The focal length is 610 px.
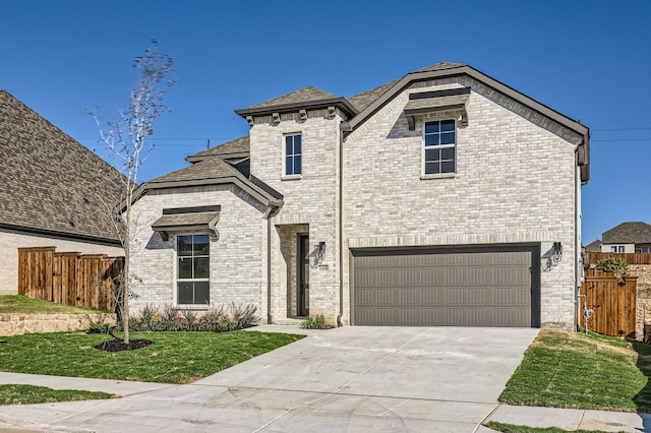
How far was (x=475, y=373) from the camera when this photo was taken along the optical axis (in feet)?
37.6

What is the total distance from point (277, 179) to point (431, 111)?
205 inches

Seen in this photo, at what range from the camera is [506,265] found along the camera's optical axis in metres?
17.1

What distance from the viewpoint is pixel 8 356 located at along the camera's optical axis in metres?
13.9

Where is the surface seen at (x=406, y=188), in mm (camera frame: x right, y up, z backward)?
(2394, 828, -18172)

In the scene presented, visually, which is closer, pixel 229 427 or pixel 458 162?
pixel 229 427

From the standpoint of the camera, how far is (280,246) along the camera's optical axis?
1922 cm

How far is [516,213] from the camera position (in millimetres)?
16984

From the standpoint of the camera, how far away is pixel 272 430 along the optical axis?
8.07 meters

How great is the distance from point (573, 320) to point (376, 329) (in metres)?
5.25

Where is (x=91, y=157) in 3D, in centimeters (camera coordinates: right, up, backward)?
(-1145, 291, -2998)

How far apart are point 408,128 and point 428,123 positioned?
0.61 m

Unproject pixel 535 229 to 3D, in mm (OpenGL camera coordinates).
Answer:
(5748, -348, -16797)

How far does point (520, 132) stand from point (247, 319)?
9.46 metres

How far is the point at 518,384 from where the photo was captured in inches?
407

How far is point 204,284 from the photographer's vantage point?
19078mm

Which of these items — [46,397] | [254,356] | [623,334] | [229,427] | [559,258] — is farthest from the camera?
[623,334]

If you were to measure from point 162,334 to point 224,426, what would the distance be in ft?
27.7

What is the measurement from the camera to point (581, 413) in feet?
28.3

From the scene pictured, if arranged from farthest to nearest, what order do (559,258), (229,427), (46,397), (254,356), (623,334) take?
(623,334) → (559,258) → (254,356) → (46,397) → (229,427)

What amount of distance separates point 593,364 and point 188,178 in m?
13.0

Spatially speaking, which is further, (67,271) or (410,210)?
(67,271)

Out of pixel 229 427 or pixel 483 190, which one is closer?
pixel 229 427
